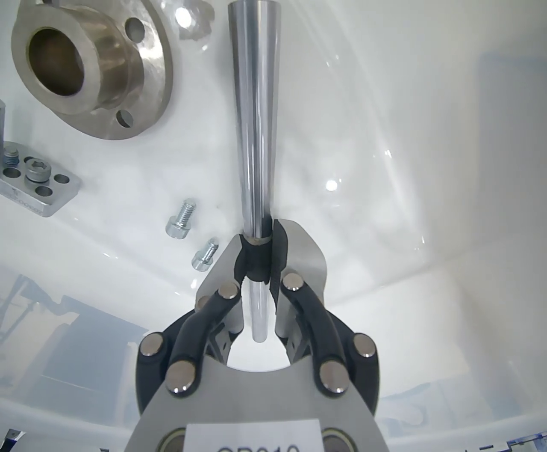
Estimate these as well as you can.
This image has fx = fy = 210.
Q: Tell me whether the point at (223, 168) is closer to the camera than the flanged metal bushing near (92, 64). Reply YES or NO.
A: NO
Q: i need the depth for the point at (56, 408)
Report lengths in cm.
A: 20.8 cm
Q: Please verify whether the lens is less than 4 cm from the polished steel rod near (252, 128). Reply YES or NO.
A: NO
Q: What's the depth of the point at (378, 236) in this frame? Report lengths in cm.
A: 12.9 cm
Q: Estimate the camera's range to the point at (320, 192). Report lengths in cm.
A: 10.8 cm
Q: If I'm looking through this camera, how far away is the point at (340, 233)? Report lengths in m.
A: 0.127 m
